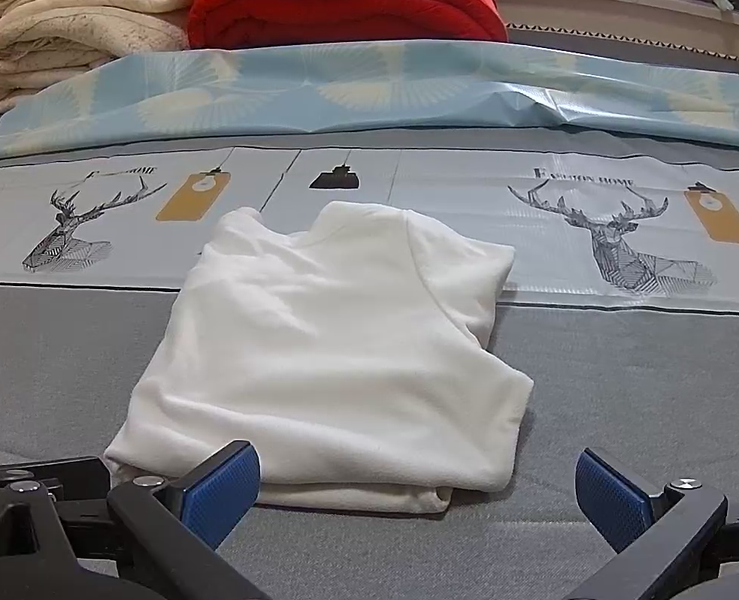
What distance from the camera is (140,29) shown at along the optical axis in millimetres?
928

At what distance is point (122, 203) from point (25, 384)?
0.998 feet

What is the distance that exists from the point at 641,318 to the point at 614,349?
51 mm

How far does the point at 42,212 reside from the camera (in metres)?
0.661

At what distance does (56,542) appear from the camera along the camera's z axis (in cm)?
7.1

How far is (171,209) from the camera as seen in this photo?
62.6cm

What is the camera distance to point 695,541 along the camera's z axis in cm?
6.9

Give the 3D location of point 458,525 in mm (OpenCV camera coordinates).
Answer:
(49, 126, 296)

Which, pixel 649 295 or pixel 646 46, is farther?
pixel 646 46

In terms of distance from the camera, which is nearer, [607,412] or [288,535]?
[288,535]

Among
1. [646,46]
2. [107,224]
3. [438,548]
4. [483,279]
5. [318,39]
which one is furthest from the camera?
[646,46]

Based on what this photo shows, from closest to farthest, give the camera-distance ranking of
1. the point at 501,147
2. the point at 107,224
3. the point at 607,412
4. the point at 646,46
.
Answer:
the point at 607,412, the point at 107,224, the point at 501,147, the point at 646,46

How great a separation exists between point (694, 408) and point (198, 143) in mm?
716

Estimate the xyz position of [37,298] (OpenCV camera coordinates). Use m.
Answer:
(-0.338, -0.004, 0.506)

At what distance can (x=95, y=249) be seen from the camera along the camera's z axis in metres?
0.569

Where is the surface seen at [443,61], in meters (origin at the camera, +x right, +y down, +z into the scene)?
(0.114, -0.392, 0.866)

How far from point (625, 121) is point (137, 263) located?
662 millimetres

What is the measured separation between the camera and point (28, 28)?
93.0 cm

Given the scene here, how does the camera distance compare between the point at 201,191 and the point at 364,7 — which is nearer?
the point at 201,191

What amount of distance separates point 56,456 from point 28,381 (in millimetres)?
101

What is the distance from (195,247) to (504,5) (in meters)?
1.109

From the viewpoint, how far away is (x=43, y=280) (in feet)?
1.745

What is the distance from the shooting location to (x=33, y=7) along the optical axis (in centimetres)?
92.8
